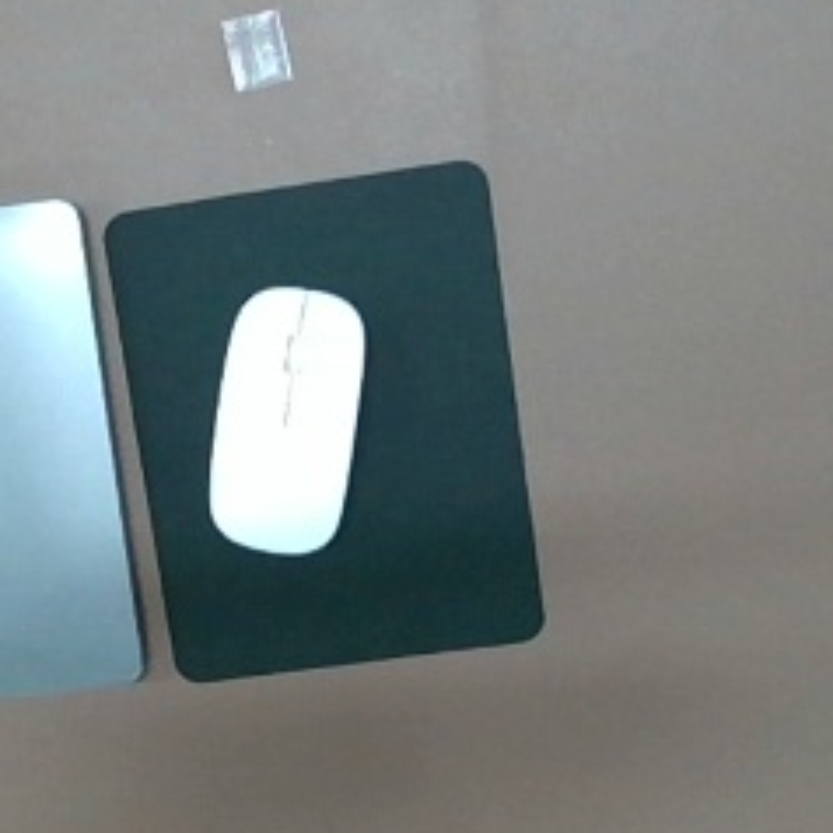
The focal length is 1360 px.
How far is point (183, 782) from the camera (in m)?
0.61
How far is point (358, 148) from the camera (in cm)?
56.3
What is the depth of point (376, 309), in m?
0.57
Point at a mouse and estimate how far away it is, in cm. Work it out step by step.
Pixel: (292, 421)
Edge pixels: (269, 550), (303, 290)
Size in pixels = √((303 - 269)² + (550 - 290)²) = 262 px
Actual size ≈ 11.1 cm
Distance from the camera = focal length × actual size / size in pixels = 1360 × 11.1 / 262 = 57.6 cm
